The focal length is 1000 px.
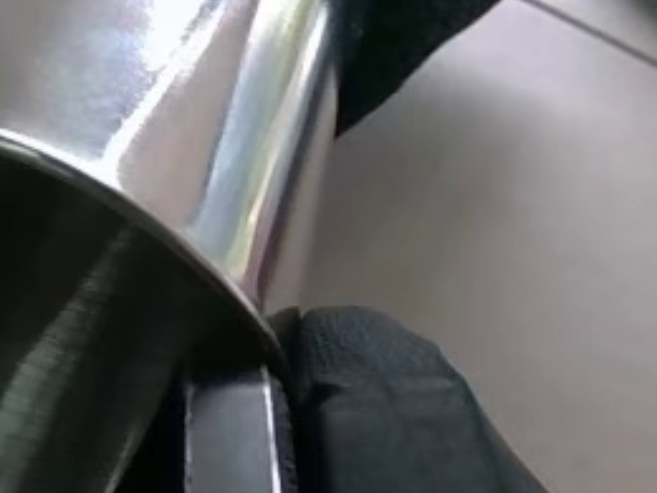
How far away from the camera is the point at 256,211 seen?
84 mm

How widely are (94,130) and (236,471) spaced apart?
0.099 feet

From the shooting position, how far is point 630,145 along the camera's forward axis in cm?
23.8

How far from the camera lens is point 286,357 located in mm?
75

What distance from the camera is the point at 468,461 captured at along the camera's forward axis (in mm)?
66

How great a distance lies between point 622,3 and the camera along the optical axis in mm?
278

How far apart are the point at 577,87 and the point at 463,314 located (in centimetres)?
8.1

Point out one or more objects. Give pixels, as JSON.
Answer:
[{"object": "shiny cup", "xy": [72, 188]}]

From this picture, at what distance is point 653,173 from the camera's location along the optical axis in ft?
0.759

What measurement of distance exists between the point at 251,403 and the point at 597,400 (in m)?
0.130

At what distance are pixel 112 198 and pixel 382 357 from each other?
2.3 cm

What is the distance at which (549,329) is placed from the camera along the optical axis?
7.72 inches

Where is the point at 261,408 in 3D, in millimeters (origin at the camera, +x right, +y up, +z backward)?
(-5, -11, -68)

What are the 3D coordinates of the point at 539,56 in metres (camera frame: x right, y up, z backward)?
(0.050, 0.046, -0.256)

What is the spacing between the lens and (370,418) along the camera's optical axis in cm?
6.8
